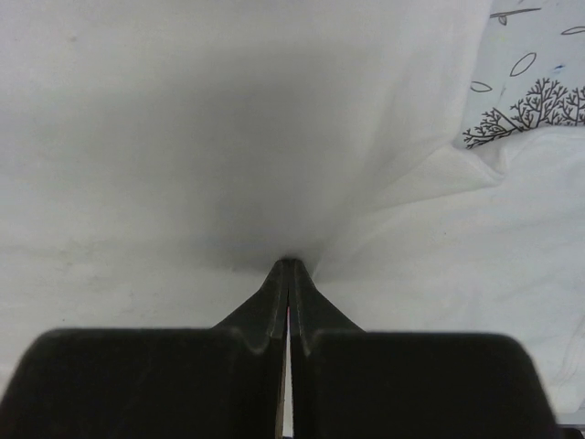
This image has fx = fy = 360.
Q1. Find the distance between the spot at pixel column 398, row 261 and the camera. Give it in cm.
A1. ~14.7 cm

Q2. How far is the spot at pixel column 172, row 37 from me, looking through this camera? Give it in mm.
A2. ~92 mm

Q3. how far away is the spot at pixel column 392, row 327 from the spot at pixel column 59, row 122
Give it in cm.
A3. ~15.9 cm

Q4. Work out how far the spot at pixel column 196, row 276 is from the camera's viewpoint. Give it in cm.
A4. ~15.1 cm

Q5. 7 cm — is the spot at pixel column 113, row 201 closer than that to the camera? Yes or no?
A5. No

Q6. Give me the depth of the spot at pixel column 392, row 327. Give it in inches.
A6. ~6.9 in

